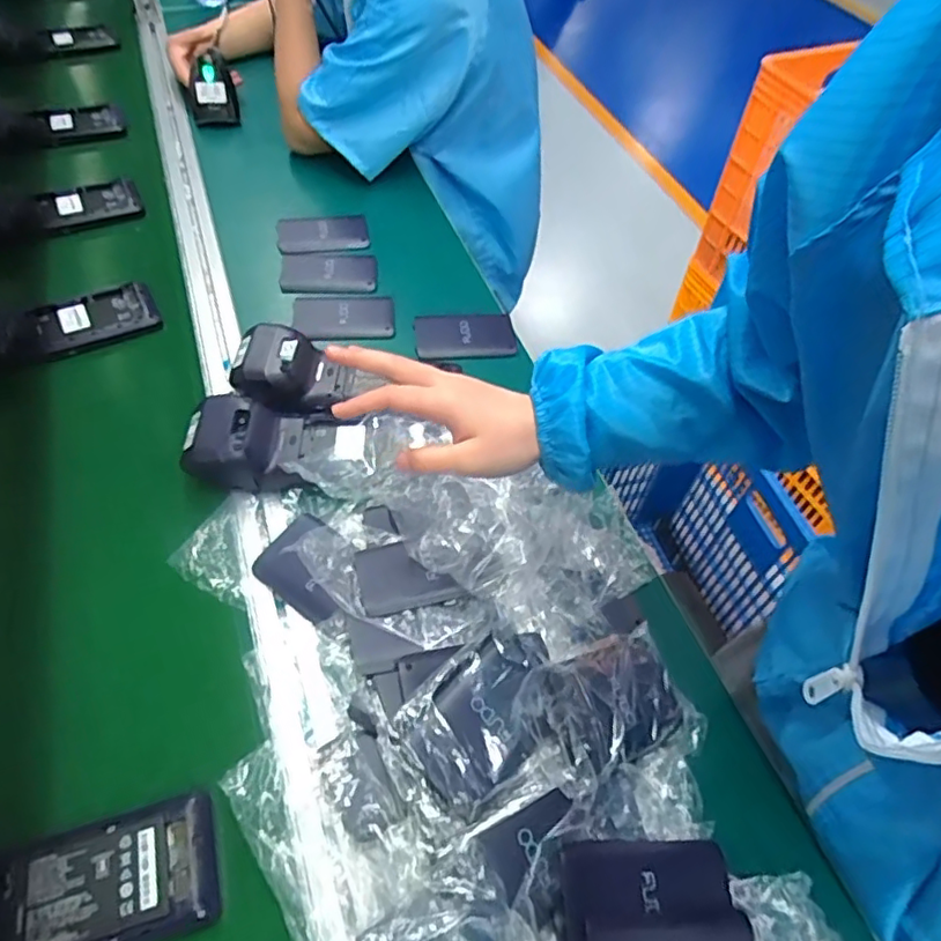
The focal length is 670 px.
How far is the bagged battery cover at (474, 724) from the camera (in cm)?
45.8
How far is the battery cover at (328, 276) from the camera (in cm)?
82.0
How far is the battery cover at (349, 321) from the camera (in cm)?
76.8
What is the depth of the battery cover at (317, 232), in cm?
86.8
